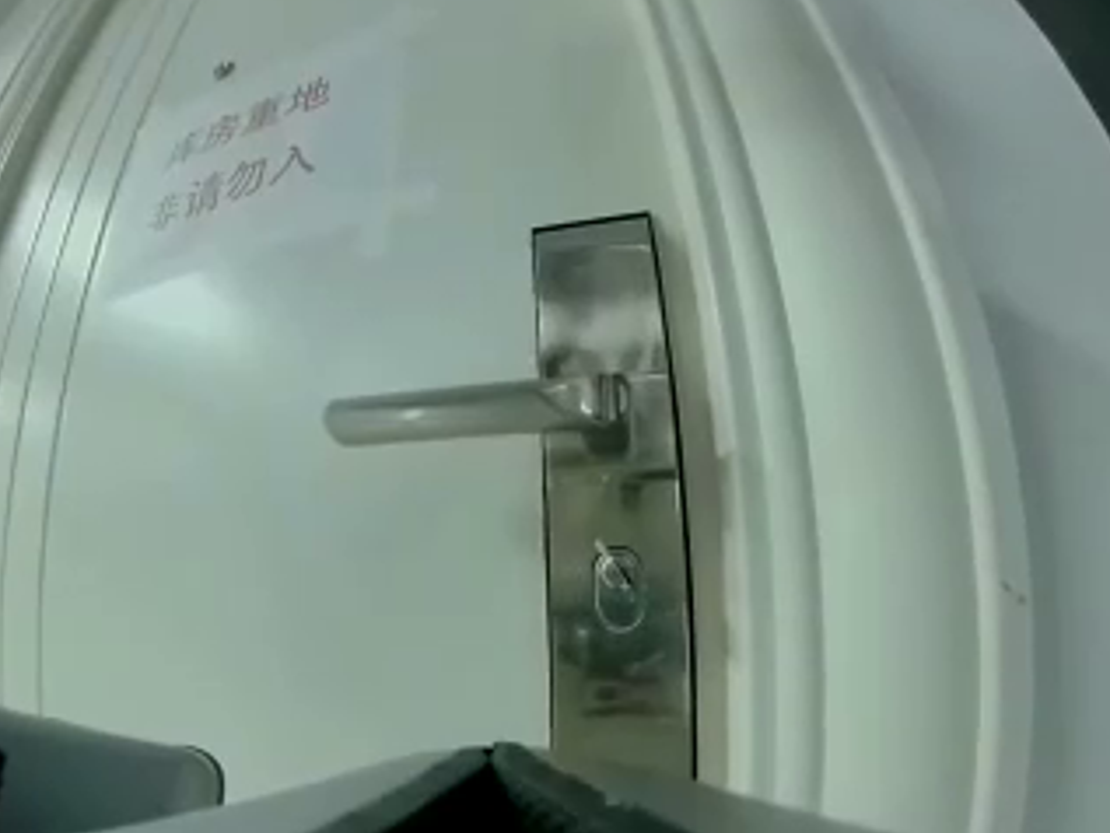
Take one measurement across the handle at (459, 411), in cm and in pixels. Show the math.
Real size ~ 12.7 cm
Edges: (326, 420), (623, 402)
Size in pixels = sqrt((623 - 326)**2 + (420 - 402)**2) = 298 px
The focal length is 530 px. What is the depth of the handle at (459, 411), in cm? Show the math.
Distance from the camera = focal length * real size / size in pixels = 530 * 12.7 / 298 = 22.6 cm
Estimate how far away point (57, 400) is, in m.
0.399
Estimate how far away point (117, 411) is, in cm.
37.0
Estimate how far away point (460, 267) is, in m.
0.304
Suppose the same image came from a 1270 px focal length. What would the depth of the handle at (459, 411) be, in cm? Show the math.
Distance from the camera = focal length * real size / size in pixels = 1270 * 12.7 / 298 = 54.1 cm
